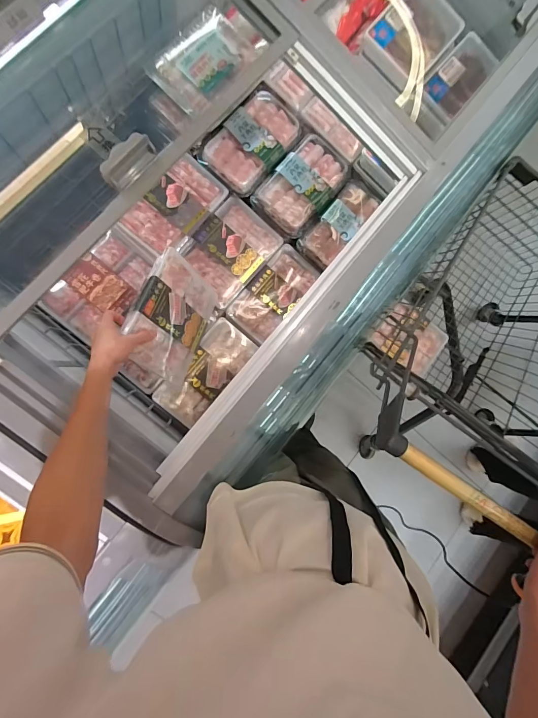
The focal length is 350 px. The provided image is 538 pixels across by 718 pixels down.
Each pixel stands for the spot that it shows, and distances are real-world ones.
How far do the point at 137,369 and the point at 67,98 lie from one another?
0.551m

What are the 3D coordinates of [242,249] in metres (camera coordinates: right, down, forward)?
(-0.064, -0.261, 0.832)

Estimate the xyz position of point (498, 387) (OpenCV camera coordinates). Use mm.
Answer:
(641, 80, 972)

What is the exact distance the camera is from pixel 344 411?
4.750ft

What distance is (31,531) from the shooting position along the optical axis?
33.7 cm

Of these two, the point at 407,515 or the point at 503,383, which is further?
the point at 407,515

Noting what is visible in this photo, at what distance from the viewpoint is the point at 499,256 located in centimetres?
108.4

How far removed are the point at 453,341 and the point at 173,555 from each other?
102.0 cm

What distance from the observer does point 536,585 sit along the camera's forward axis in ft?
1.527

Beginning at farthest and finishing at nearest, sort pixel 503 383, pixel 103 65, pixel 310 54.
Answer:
pixel 503 383 > pixel 103 65 > pixel 310 54

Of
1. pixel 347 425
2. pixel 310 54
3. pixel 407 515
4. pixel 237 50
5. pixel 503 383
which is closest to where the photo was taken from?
pixel 310 54

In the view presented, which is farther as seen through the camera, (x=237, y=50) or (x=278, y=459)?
(x=237, y=50)

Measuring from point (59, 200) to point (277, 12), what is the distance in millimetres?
598

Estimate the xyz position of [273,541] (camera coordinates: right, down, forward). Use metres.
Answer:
(0.006, 0.215, 0.411)

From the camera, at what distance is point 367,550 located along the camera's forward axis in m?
0.422

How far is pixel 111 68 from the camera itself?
0.706 m

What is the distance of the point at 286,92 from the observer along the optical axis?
2.831 ft

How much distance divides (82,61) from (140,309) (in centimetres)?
47.6

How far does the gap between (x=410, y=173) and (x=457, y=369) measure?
0.714m

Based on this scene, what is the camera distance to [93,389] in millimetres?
477

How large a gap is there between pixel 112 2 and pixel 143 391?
719mm

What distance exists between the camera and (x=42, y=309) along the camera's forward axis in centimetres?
76.5

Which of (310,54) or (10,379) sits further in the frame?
(310,54)
